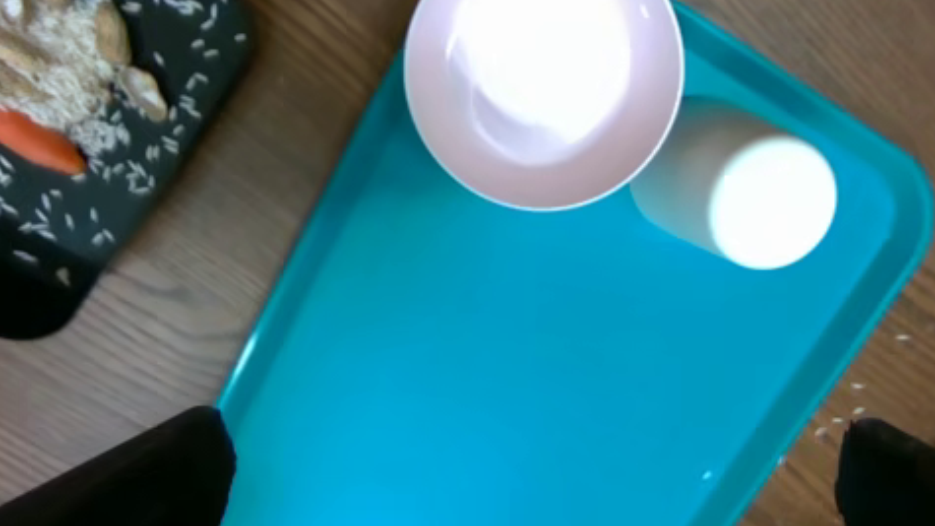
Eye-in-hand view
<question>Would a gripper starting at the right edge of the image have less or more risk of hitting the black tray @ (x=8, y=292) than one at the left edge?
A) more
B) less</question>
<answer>B)</answer>
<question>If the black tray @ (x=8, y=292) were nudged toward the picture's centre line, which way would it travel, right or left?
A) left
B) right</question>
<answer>B)</answer>
